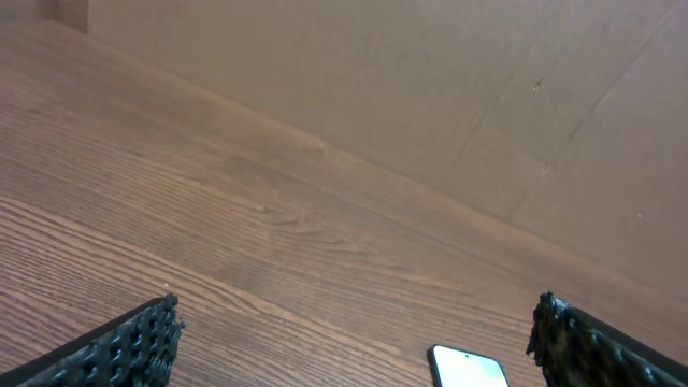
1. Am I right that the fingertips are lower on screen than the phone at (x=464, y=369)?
no
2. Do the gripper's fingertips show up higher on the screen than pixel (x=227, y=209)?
no
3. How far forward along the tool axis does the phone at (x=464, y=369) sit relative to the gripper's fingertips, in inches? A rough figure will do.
6
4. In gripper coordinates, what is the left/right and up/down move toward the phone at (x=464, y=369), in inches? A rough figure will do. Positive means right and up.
[4, -8]
